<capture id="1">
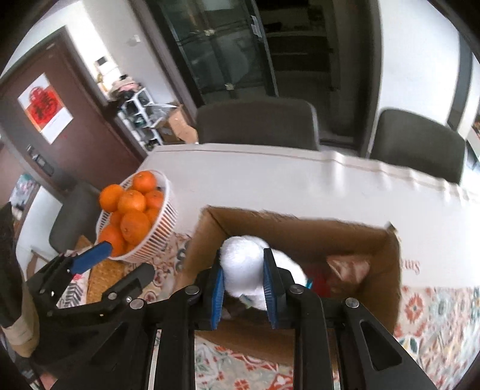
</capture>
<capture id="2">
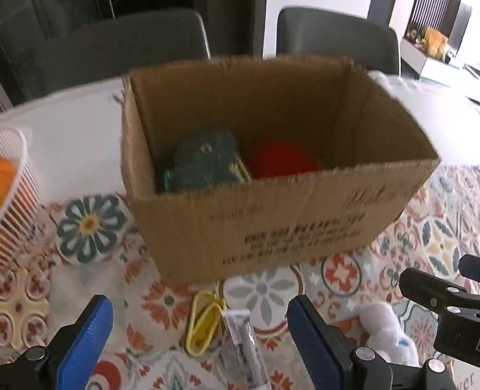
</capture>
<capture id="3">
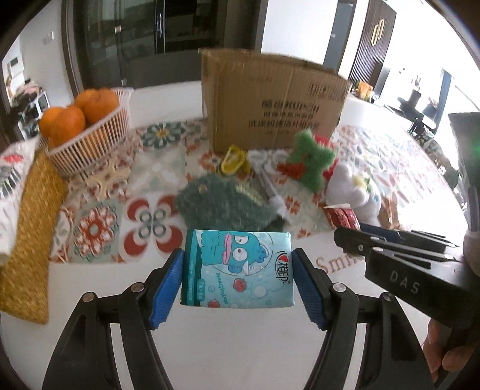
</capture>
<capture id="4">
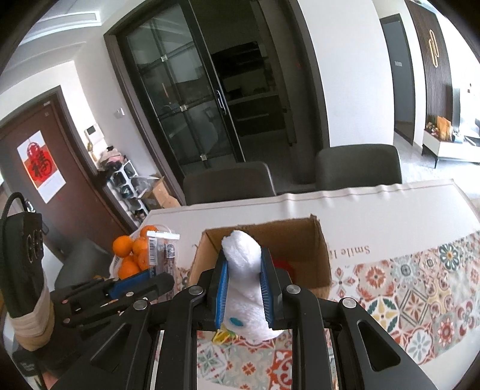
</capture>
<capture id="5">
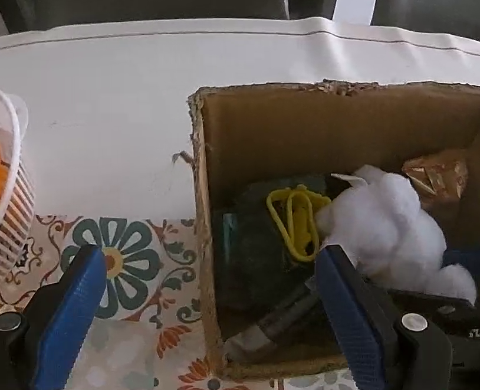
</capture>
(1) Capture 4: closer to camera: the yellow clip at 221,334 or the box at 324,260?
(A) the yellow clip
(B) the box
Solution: B
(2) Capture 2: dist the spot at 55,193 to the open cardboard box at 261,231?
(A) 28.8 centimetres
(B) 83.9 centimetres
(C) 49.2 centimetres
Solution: A
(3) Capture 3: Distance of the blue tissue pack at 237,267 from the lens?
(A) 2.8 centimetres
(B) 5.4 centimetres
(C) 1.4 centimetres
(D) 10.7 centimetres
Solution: D
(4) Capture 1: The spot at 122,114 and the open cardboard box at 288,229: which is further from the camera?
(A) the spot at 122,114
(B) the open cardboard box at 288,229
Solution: A
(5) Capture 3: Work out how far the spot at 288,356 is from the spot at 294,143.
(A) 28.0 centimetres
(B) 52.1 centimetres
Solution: A
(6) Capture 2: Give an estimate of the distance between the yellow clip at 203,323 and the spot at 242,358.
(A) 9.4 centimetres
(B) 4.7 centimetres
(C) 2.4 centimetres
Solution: B
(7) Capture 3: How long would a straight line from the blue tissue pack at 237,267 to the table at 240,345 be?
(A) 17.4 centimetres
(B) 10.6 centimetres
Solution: B
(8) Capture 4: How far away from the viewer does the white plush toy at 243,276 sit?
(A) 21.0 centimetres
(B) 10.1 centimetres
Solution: B
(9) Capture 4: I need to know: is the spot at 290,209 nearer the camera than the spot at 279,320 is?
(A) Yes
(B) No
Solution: B
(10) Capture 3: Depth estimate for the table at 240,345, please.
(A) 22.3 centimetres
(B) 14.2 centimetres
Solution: B
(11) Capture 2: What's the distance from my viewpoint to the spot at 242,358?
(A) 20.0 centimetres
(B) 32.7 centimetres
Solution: A
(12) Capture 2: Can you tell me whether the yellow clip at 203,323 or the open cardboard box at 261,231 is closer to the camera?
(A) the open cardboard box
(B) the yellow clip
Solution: A
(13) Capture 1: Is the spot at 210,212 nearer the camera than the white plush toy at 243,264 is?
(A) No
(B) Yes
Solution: A
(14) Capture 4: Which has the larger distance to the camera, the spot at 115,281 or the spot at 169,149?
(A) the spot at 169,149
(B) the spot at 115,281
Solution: A
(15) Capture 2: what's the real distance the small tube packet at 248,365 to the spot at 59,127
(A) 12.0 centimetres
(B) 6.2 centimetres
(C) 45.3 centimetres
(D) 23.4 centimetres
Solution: C
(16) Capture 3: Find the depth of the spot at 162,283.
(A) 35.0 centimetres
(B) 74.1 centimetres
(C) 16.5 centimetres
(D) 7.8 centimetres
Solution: D
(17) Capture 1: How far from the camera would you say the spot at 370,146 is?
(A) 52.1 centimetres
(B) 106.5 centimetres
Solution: B
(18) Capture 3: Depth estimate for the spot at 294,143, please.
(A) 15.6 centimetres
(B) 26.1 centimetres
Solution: B
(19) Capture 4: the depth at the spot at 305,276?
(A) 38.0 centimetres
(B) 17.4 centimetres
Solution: A
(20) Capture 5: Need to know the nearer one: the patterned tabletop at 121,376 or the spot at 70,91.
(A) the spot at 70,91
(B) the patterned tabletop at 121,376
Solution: B
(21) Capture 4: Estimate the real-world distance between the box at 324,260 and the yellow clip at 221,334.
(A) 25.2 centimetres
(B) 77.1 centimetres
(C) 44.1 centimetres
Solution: A
